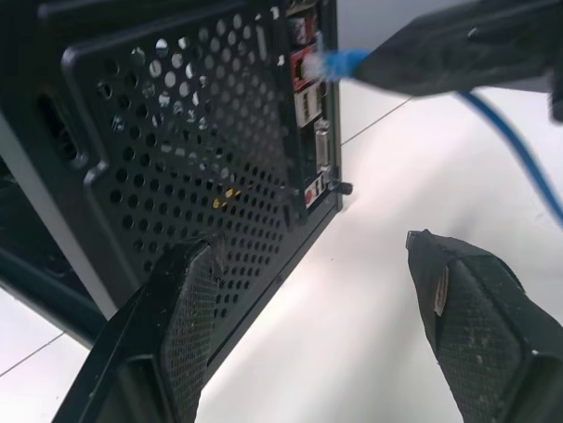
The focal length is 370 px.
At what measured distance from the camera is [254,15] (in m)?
0.165

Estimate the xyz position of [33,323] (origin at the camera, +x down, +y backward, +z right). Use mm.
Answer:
(76, -247, -167)

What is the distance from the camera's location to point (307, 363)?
7.81 inches

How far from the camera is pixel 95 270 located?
12.7cm

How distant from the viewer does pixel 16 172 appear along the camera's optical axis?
108mm

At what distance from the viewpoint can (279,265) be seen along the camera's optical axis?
0.240 metres

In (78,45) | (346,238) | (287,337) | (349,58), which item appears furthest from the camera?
(346,238)

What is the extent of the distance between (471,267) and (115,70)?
118 mm

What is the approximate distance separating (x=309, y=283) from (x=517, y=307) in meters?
0.189

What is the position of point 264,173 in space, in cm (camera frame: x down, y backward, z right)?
(-2.1, -20.3, -0.9)

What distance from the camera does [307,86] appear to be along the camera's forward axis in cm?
21.4

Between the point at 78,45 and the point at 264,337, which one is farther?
the point at 264,337

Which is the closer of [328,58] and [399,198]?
[328,58]

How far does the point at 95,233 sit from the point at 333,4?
0.602 feet

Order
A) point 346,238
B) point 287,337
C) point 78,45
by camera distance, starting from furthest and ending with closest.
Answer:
point 346,238
point 287,337
point 78,45

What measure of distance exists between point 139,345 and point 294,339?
6.42 inches

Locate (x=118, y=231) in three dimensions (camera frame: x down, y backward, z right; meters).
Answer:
(0.007, -0.131, -0.058)

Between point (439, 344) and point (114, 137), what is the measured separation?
115mm

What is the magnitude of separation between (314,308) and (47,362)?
0.165 meters

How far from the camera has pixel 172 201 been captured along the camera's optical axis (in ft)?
0.491

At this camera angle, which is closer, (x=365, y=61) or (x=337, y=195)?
(x=365, y=61)

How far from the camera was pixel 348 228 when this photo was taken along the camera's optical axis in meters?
0.289

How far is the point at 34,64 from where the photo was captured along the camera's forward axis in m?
0.101
